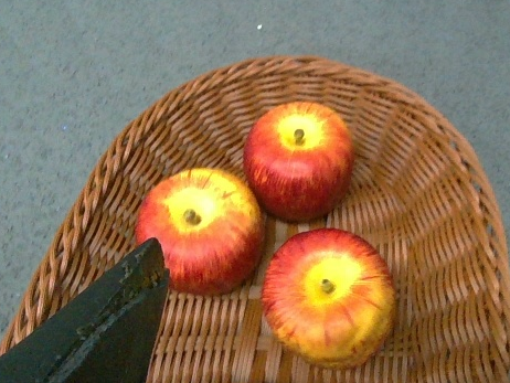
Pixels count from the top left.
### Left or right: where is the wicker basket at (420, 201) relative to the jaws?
Right

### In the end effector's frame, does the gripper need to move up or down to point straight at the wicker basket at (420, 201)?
Down

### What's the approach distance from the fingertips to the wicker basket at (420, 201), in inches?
6.2 inches

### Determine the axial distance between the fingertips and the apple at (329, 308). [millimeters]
64 millimeters

